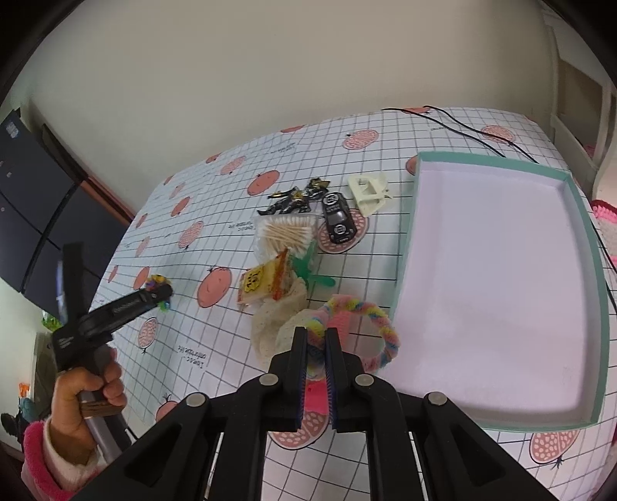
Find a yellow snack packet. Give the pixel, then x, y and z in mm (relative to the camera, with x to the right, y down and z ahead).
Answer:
(262, 283), at (-46, 11, 217)

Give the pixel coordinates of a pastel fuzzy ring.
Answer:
(380, 328)

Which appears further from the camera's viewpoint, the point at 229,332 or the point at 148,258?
the point at 148,258

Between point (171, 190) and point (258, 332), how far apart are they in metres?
0.704

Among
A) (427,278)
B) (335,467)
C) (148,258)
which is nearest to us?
(335,467)

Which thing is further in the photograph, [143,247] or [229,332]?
[143,247]

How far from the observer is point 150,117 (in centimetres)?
57.1

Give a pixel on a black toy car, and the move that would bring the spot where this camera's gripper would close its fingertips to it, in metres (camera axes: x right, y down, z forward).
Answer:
[338,222], offset (0.027, -0.092, 0.132)

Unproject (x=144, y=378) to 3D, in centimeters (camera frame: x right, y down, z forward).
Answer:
(-28.1, 17.7, 29.2)

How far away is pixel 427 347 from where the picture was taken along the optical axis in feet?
0.581

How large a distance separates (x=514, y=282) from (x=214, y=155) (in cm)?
77.7

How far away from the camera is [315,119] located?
0.511m

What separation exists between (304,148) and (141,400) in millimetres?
548

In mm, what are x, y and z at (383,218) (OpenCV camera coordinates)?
(83, -62, 264)

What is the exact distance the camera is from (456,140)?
0.929 ft

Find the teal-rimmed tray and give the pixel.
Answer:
[579, 231]

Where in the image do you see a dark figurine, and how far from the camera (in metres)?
(289, 202), 0.306 metres

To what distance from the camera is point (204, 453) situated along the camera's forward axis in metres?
0.051

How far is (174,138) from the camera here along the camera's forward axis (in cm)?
65.8

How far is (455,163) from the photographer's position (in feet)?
0.791

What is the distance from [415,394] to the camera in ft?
0.532

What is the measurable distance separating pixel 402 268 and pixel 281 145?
1.324ft
